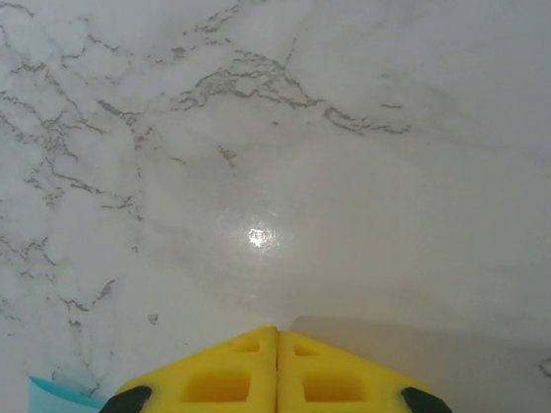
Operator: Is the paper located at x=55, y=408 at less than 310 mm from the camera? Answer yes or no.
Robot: Yes.
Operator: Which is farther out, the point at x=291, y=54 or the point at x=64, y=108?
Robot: I think the point at x=64, y=108.
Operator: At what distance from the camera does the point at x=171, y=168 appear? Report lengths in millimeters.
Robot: 114 mm or so.
